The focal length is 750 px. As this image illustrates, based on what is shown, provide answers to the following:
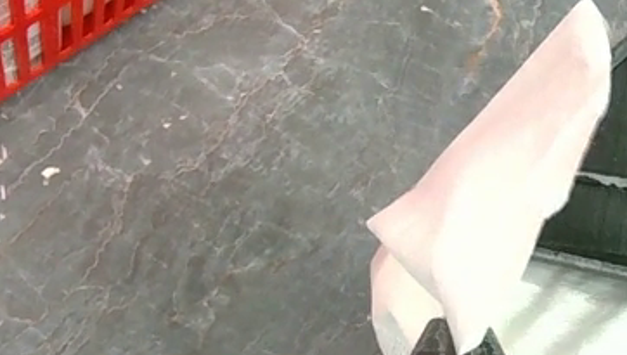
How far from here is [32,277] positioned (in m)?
0.39

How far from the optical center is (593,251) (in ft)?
0.59

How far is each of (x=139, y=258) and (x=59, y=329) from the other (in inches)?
1.97

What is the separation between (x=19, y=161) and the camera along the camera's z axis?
1.349ft

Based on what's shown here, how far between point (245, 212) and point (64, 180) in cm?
8.9

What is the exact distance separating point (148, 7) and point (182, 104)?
0.219ft

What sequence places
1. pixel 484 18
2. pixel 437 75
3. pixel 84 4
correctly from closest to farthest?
pixel 84 4 → pixel 437 75 → pixel 484 18

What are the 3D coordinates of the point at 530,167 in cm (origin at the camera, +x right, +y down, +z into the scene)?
(4.7, -0.2, 15.7)

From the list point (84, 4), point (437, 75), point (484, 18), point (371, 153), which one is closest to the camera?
point (84, 4)

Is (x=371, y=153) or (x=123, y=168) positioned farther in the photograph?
(x=371, y=153)

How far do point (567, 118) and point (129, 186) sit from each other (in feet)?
0.98

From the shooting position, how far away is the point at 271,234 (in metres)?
0.42

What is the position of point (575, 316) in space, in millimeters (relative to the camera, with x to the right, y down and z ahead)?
(65, 34, 177)

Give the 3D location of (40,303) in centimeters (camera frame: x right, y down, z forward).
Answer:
(-12.5, 6.1, 37.9)

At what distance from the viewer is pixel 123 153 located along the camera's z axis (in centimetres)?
42.6

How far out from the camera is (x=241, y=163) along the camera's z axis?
439 mm

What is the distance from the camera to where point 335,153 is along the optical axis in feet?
1.50

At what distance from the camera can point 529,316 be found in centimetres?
17.8

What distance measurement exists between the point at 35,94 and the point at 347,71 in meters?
0.18

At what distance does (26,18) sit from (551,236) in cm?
27.4

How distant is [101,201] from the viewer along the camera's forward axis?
41.0cm

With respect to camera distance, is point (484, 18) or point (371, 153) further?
point (484, 18)

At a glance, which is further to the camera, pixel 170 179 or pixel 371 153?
pixel 371 153
